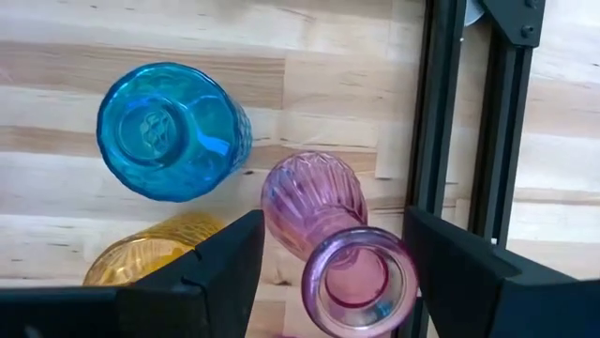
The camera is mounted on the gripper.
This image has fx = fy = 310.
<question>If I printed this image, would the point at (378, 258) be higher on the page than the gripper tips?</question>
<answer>No.</answer>
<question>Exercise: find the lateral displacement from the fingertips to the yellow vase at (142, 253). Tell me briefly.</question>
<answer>Roughly 9 cm to the left.</answer>
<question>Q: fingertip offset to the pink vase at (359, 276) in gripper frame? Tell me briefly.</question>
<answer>Go 1 cm to the right, 1 cm down and 2 cm back.</answer>
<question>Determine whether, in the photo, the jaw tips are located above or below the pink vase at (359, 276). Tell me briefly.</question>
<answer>The jaw tips appear above the pink vase at (359, 276) in the photo.</answer>
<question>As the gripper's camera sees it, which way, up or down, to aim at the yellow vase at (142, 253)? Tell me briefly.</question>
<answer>Down in the wrist-cam view.</answer>
